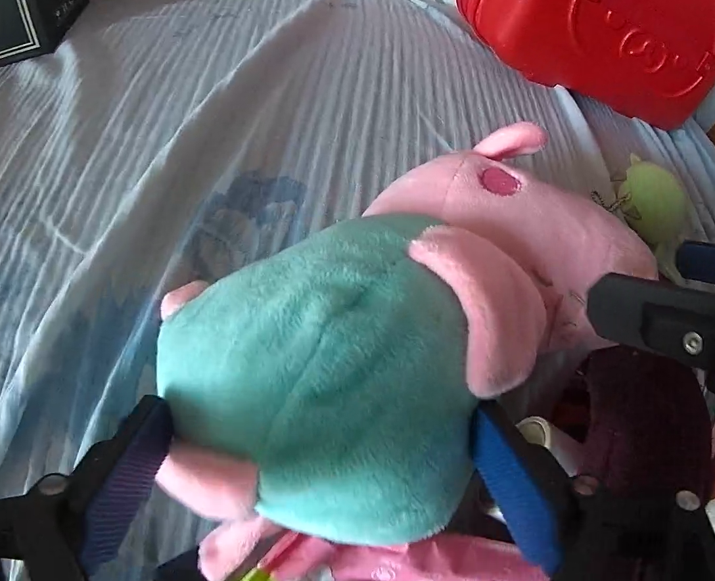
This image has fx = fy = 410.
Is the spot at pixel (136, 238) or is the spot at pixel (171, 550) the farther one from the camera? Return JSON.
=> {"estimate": "spot at pixel (136, 238)"}
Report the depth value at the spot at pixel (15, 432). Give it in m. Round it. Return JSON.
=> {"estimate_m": 0.12}
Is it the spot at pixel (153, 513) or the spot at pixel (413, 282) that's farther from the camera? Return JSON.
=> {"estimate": "spot at pixel (153, 513)"}
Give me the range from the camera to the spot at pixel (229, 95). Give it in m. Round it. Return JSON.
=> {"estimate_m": 0.22}
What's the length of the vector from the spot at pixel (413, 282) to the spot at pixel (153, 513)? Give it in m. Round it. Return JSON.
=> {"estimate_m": 0.13}
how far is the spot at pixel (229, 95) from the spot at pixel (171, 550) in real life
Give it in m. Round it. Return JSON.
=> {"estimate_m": 0.24}
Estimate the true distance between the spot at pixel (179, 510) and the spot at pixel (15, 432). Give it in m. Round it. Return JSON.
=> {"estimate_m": 0.08}
